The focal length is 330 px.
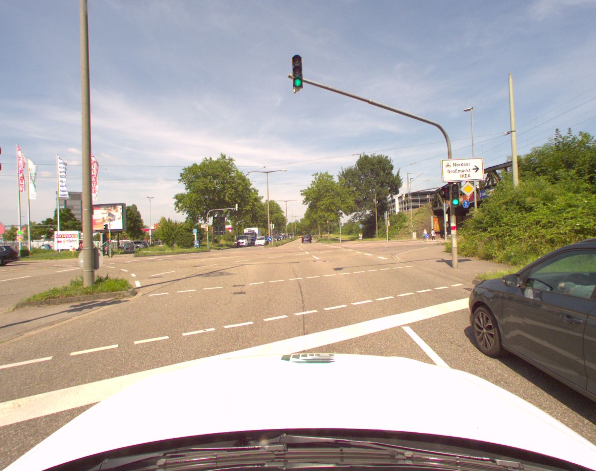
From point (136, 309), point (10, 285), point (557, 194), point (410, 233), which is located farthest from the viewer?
point (410, 233)

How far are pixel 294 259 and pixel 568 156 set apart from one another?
16.2m

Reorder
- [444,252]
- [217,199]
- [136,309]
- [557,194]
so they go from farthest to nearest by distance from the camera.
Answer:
[217,199], [444,252], [557,194], [136,309]

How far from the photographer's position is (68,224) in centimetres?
5808

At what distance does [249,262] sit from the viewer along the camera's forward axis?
1767 cm

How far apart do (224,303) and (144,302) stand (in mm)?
1958

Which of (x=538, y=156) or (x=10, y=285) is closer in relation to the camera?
(x=10, y=285)

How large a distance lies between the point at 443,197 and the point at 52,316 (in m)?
58.2

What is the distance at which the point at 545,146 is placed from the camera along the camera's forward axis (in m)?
22.0

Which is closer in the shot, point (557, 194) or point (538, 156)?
point (557, 194)

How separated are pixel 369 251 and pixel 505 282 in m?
21.2

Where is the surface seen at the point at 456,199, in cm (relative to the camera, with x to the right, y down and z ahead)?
(2406, -535, 4876)

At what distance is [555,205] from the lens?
487 inches

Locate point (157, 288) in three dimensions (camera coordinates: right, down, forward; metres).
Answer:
(-4.10, 1.52, 9.55)

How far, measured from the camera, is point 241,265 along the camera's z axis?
51.9 ft

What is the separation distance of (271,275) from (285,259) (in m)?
6.82

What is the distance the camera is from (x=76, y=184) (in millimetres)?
7854

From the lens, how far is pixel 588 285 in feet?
8.50

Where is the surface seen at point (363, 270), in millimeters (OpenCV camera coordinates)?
(2518, 1322, 12429)

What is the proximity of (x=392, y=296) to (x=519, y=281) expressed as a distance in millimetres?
4267

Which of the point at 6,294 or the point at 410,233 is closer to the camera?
the point at 6,294

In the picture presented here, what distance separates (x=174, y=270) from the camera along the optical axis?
48.3 feet

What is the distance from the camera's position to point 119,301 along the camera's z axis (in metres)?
7.78
